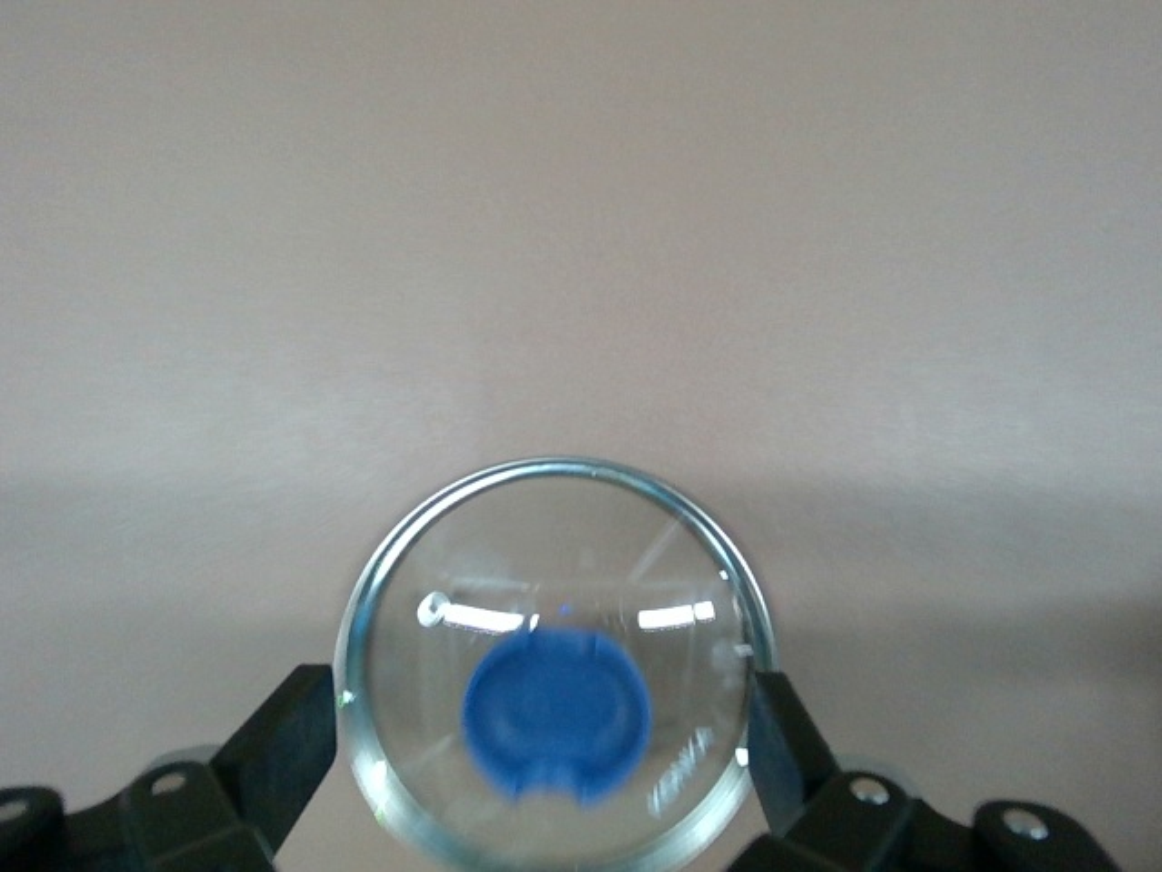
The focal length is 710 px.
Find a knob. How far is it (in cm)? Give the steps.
Location: (556, 711)
Edges: (461, 705), (650, 721)
Apparent size = √((650 - 461)² + (721 - 705)²) = 190 px
True size ≈ 6.2 cm
Distance = focal length · true size / apparent size = 710 · 6.2 / 190 = 23.2 cm
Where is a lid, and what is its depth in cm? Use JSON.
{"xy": [598, 544], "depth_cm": 28.6}
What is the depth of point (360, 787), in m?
0.280
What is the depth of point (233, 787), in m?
0.111
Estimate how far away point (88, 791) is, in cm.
28.0
